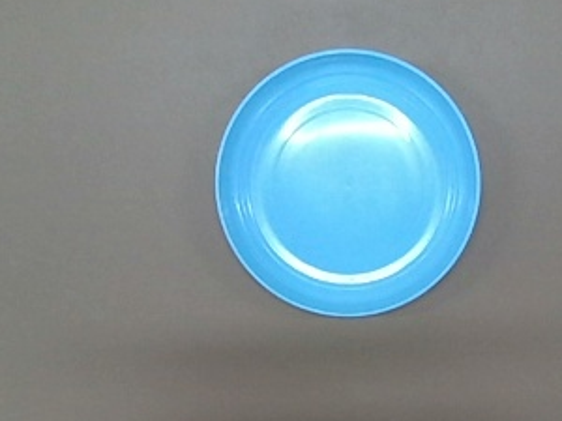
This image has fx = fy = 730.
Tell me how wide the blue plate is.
around 19.6 cm
